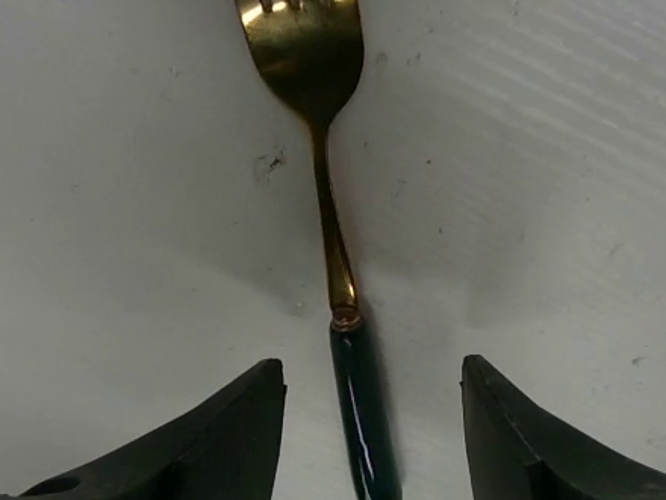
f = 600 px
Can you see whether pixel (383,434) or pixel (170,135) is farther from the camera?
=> Pixel (383,434)
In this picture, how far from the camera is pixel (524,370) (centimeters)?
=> 16.3 cm
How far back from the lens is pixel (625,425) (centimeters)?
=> 16.8 cm
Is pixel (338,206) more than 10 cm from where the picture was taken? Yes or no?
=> Yes
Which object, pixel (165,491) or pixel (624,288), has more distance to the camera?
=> Pixel (624,288)
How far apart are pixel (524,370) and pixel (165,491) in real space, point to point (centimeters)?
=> 11.7 cm
